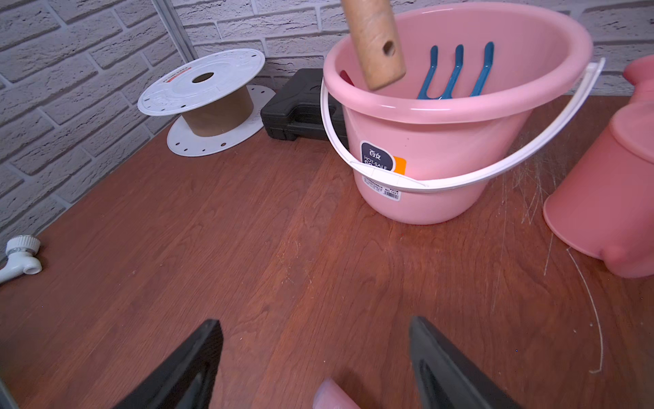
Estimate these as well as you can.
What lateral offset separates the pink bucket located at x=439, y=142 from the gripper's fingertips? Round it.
About 9 cm to the right.

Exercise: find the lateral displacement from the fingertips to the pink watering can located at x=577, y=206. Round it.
Estimate: 26 cm to the right.

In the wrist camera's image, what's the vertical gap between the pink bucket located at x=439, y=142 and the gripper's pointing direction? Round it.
Shift 5 cm up to line up.

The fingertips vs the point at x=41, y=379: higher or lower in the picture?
The fingertips are higher in the picture.

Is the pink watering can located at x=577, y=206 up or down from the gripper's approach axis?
In gripper coordinates, the vertical direction toward the pink watering can located at x=577, y=206 is down.

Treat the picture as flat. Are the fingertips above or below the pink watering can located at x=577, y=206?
In the picture, the fingertips are below the pink watering can located at x=577, y=206.

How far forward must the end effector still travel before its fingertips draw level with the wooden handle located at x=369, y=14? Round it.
That'd be 10 cm.

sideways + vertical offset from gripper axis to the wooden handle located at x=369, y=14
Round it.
Slide 3 cm to the right and 12 cm up.

